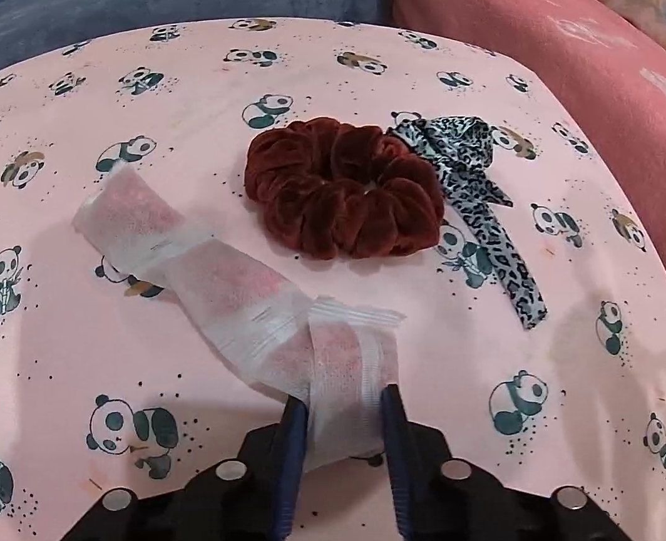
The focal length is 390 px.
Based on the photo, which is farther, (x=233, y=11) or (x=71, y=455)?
(x=233, y=11)

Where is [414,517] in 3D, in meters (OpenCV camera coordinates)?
(0.016, 0.049, 0.064)

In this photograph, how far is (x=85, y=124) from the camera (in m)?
0.178

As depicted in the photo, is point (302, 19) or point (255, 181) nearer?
point (255, 181)

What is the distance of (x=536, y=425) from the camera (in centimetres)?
12.8

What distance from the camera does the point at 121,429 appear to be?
10.7cm

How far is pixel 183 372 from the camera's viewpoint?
0.121 metres

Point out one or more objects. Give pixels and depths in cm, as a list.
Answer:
- dark red velvet scrunchie (344,190): 13.6 cm
- leopard-print ribbon (469,184): 17.3 cm
- pink panda-print table (25,391): 10.5 cm

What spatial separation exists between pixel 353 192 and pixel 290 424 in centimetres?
8.3

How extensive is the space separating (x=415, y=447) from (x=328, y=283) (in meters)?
0.075

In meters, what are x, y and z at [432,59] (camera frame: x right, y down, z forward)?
(0.075, -0.166, 0.262)

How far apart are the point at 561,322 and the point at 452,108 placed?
0.149m

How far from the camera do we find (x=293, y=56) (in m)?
0.230

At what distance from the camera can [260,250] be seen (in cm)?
14.9

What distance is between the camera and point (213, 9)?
378 mm

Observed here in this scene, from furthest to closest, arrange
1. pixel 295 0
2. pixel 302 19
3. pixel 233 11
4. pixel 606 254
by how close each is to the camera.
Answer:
pixel 295 0, pixel 233 11, pixel 302 19, pixel 606 254

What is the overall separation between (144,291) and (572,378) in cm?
18.1

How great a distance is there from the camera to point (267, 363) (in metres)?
0.123
